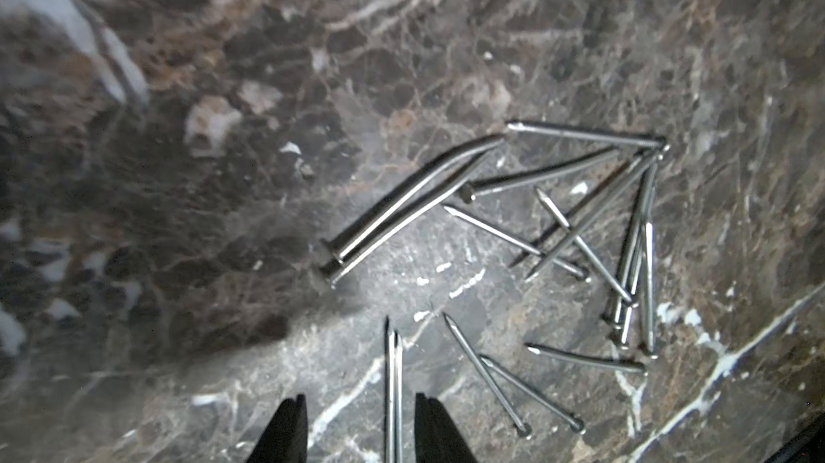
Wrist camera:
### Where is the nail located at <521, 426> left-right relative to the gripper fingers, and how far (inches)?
2.8 in to the right

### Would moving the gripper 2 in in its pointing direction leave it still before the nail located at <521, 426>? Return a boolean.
False

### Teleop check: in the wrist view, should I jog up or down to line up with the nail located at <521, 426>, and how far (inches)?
2.3 in down

